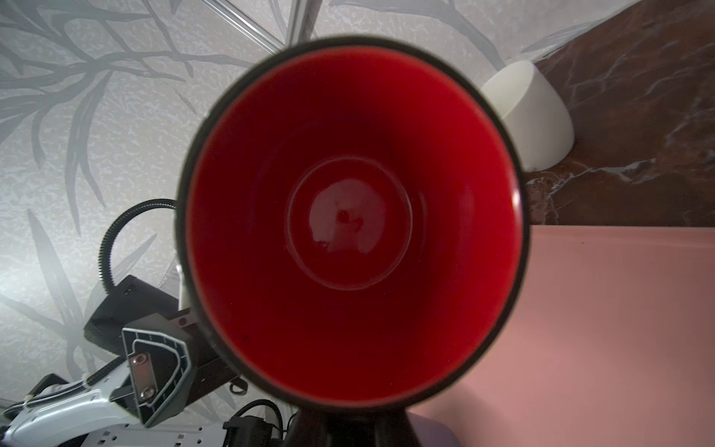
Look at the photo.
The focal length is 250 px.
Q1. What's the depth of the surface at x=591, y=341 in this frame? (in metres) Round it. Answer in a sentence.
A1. Its depth is about 0.20 m.

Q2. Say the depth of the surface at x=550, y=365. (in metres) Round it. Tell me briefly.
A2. Estimated at 0.21 m.

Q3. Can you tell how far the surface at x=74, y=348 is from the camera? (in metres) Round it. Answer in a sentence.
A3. It's 0.60 m away.

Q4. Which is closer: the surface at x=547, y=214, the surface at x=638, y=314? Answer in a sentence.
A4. The surface at x=638, y=314 is closest.

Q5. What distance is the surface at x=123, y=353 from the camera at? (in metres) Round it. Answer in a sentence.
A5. The surface at x=123, y=353 sits about 0.25 m away.

